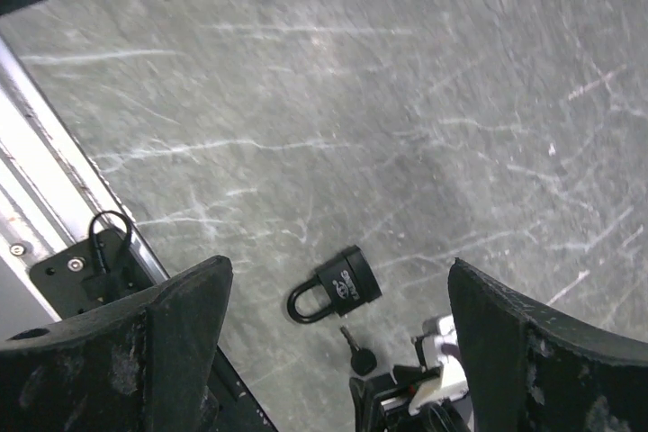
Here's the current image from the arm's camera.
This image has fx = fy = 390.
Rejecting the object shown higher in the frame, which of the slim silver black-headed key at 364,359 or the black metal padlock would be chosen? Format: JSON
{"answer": "the slim silver black-headed key"}
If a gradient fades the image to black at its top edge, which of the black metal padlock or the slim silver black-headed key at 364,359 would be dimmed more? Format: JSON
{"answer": "the black metal padlock"}
